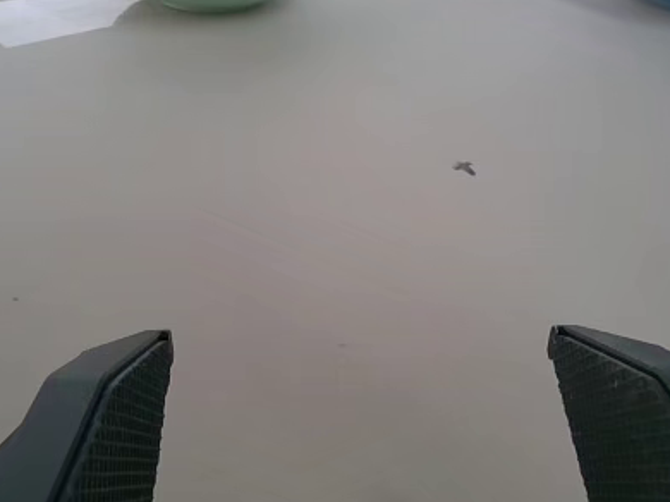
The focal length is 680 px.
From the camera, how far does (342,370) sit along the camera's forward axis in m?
0.16

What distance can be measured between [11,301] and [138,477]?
0.11 meters

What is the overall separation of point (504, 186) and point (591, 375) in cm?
14.3

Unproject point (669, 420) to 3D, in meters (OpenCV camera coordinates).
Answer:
(0.036, 0.018, 0.072)

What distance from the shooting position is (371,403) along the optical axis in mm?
147

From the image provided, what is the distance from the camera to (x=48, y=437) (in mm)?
66

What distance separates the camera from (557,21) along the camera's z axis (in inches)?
14.39

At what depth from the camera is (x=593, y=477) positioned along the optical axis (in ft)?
0.29

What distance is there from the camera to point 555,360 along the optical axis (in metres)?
0.11

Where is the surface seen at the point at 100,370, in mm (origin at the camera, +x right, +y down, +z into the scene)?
(-28, 14, 79)

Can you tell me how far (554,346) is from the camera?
10.7 centimetres

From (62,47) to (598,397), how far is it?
0.917 feet

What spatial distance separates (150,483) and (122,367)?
1.7 cm

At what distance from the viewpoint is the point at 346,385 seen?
0.498ft

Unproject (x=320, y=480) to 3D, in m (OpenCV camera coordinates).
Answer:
(-0.003, 0.045, 0.130)

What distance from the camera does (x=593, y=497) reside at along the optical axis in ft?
0.29
